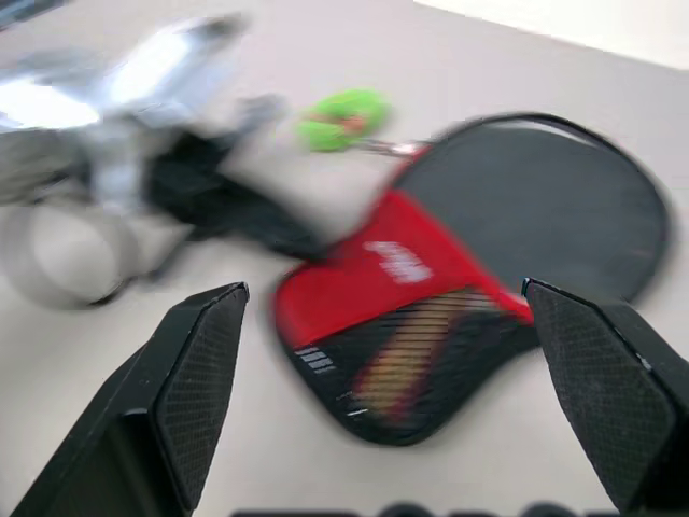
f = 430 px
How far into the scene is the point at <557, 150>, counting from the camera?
Maybe 33.8cm.
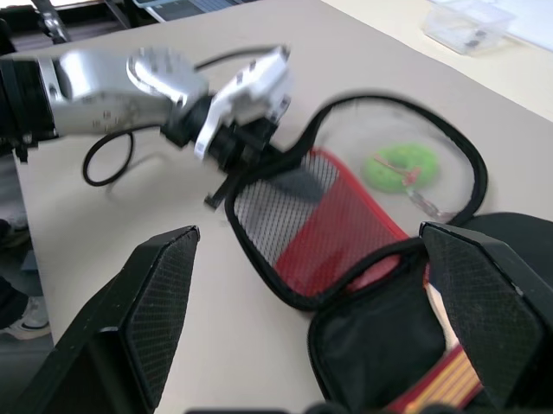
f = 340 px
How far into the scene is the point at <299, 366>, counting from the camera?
Maybe 24.3cm.
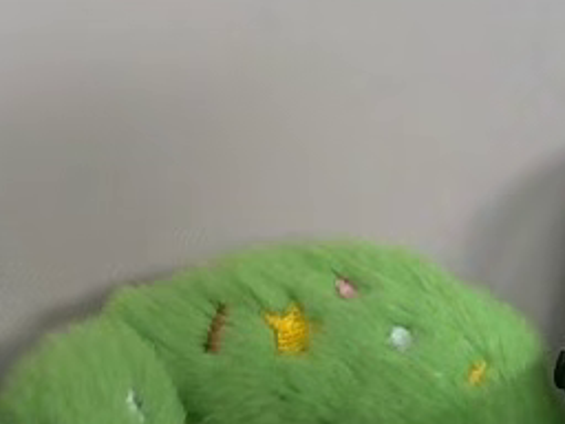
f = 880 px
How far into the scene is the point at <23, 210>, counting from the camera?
Maybe 11.5cm.
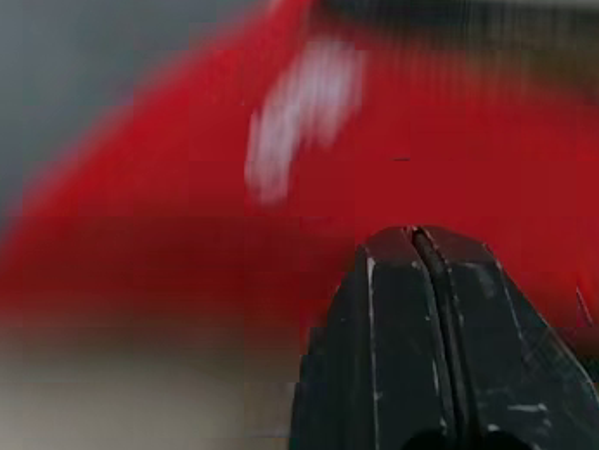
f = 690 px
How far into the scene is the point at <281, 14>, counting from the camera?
Maybe 17.5cm.
